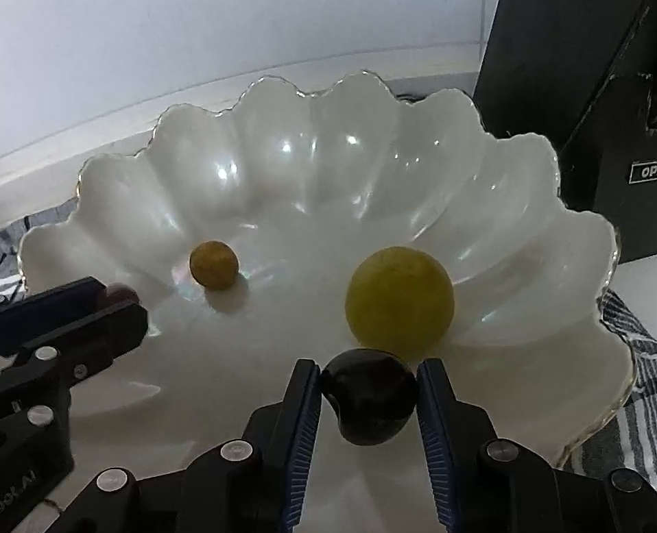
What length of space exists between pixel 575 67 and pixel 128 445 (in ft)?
0.883

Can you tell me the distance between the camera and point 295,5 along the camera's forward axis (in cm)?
26.2

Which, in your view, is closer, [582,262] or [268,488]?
[268,488]

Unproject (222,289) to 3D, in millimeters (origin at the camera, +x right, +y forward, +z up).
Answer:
(-59, 230, -13)

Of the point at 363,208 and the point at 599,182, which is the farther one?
the point at 363,208

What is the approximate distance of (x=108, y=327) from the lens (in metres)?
0.134

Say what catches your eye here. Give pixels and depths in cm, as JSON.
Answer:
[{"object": "dark plum", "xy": [370, 397], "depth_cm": 11.3}, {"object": "black knife block", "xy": [602, 59], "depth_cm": 13.3}, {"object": "white scalloped bowl", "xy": [499, 210], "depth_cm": 20.0}, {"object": "green round fruit", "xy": [400, 299], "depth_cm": 16.8}, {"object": "small brown fruit", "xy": [214, 264], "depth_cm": 22.2}]

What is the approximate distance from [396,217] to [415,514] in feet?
0.537

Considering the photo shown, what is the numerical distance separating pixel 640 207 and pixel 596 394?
131mm

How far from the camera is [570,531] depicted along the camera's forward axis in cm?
5.9

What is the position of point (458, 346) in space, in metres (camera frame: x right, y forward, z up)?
(0.059, 0.184, -0.037)

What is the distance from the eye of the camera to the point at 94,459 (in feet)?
0.491

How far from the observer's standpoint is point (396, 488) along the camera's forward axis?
0.146 m

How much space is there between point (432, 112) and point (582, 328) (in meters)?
0.150

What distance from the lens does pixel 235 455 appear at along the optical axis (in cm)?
8.0

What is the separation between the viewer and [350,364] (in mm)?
120

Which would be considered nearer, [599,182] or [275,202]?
[599,182]

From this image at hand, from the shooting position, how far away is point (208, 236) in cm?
25.8
